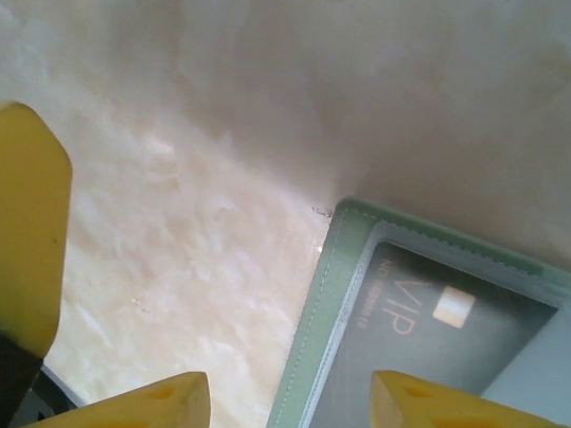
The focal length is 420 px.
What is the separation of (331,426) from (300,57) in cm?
13.4

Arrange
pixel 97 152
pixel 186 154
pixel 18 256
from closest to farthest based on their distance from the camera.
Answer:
pixel 18 256 → pixel 186 154 → pixel 97 152

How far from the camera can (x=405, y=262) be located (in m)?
0.130

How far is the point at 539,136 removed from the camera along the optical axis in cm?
10.7

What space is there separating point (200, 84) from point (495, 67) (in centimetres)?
9.5

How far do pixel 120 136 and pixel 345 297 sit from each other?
11.3 centimetres

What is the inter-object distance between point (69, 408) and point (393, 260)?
0.222 m

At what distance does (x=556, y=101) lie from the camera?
104 mm

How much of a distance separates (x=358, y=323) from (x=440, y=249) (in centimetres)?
3.9

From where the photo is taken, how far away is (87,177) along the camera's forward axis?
190 millimetres

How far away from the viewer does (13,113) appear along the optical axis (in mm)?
68

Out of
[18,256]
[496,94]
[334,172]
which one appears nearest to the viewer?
[18,256]

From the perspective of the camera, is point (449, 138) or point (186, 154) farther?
point (186, 154)

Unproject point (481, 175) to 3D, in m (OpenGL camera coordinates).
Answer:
(0.054, 0.011, -0.115)

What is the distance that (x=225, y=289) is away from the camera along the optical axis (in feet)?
0.545

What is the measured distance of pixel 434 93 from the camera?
11.6cm

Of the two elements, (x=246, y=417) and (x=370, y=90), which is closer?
(x=370, y=90)

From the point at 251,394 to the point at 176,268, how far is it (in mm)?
62

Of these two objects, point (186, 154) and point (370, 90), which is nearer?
point (370, 90)

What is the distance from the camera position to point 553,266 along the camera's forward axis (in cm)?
11.1

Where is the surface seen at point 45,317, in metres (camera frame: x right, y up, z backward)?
(-0.037, -0.016, -0.063)

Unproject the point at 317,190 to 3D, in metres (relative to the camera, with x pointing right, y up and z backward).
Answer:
(0.010, 0.008, -0.139)

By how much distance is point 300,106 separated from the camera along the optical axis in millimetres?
135
